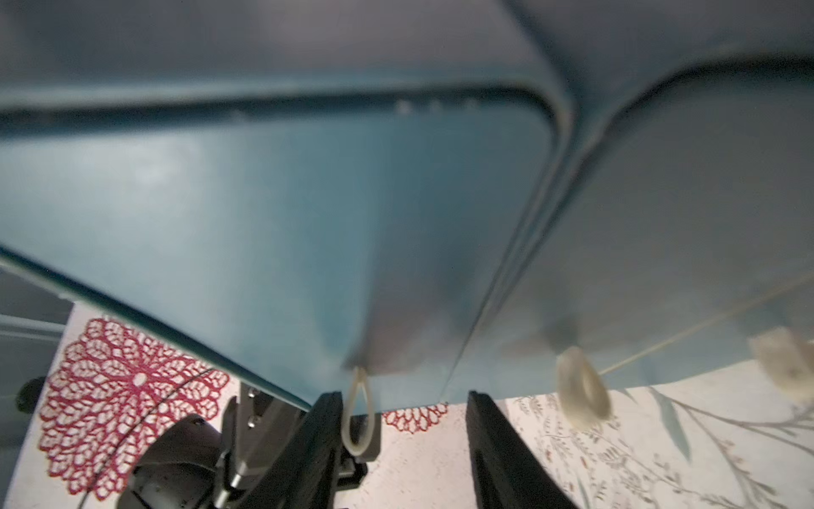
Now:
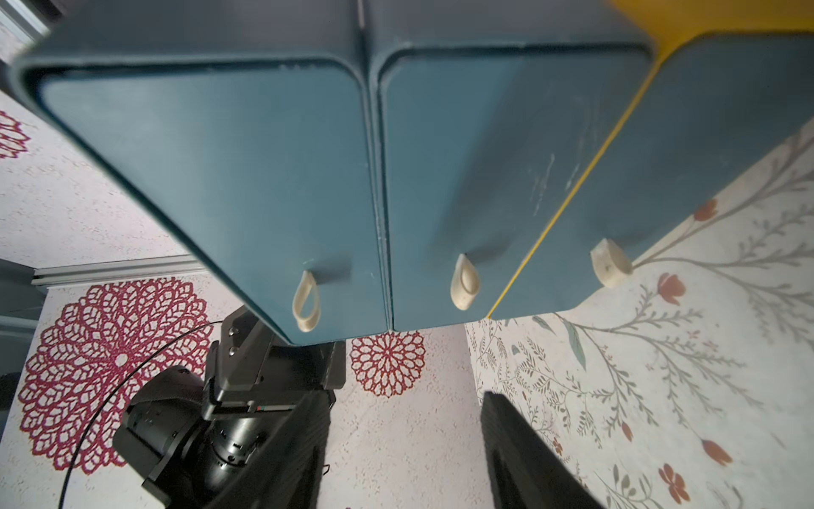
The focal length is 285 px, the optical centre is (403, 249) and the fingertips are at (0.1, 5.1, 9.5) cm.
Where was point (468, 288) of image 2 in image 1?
[591, 399]
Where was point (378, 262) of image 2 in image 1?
[455, 355]
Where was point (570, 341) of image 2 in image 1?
[663, 418]
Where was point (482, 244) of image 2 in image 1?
[595, 336]
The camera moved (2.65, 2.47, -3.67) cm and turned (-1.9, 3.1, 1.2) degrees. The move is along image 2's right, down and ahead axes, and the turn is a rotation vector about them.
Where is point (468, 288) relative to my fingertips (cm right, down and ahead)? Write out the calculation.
Match in image 1: (591, 399)
Lens distortion: small
Without the rotation = (591, 399) rotated by (1.9, -3.1, -1.2) degrees = (570, 379)
Disparity in x = 570 − 468 = 102 px
Pixels from centre = 570 − 403 = 167 px
Depth = (focal length × move right − pixels from centre × move ahead) / disparity = (285 × 2.65 − 167 × (-3.67)) / 102 = (755.25 − (-612.89)) / 102 = 1368.14 / 102 = 13.4 cm
Right of the camera = (x − centre x) × depth / focal length = (468 − 403) × 13.4 / 285 = 3.1 cm
Down from the camera = (y − centre y) × depth / focal length = (288 − 249) × 13.4 / 285 = 1.8 cm
From the fingertips = (right, down, depth) − fingertips = (3.1, 1.8, 13.4) − (0.1, 5.1, 9.5) = (3.0, -3.3, 3.9) cm
Between the fingers? no
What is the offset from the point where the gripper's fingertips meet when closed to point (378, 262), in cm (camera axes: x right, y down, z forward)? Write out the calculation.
Match in image 1: (455, 355)
Lens distortion: small
Without the rotation = (455, 355) rotated by (1.9, -3.1, -1.2) degrees = (441, 343)
Disparity in y = 343 − 262 = 81 px
Pixels from centre = 343 − 249 = 94 px
Depth = (focal length × move down − pixels from centre × move ahead) / disparity = (285 × 2.47 − 94 × (-3.67)) / 81 = (703.95 − (-344.98)) / 81 = 1048.93 / 81 = 12.9 cm
Right of the camera = (x − centre x) × depth / focal length = (378 − 403) × 12.9 / 285 = -1.1 cm
Down from the camera = (y − centre y) × depth / focal length = (262 − 249) × 12.9 / 285 = 0.6 cm
From the fingertips = (right, down, depth) − fingertips = (-1.1, 0.6, 12.9) − (0.1, 5.1, 9.5) = (-1.2, -4.5, 3.4) cm
Between the fingers? no
